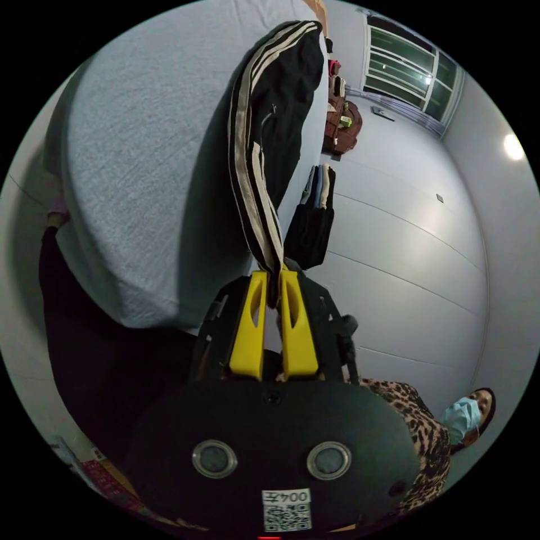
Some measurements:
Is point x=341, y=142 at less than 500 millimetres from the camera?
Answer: No
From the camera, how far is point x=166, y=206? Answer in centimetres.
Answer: Close to 12.0 centimetres.
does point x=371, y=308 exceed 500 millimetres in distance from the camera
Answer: Yes
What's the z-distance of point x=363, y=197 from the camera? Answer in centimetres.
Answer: The depth is 114.2 centimetres.
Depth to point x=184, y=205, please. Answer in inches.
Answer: Close to 5.5 inches.
